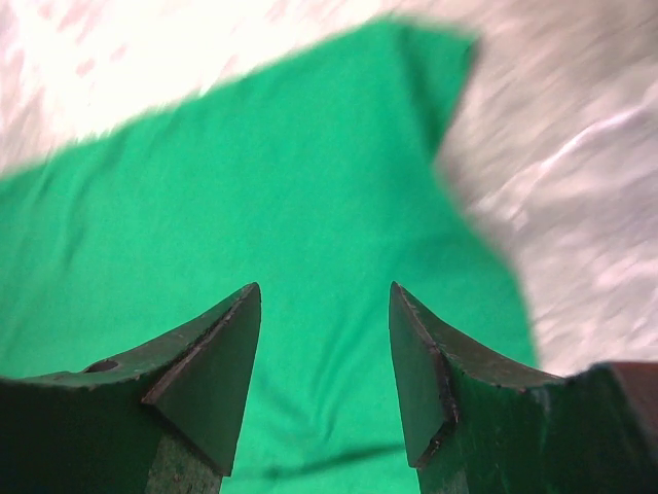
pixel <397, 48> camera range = 205 mm
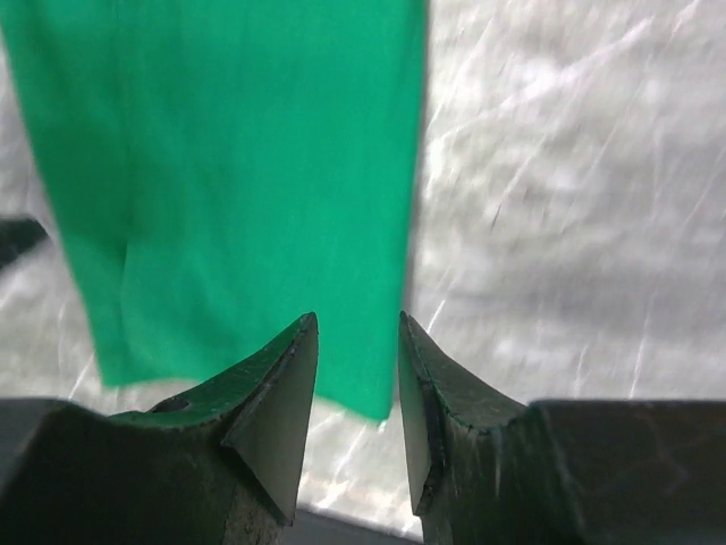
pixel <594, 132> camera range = 169 mm
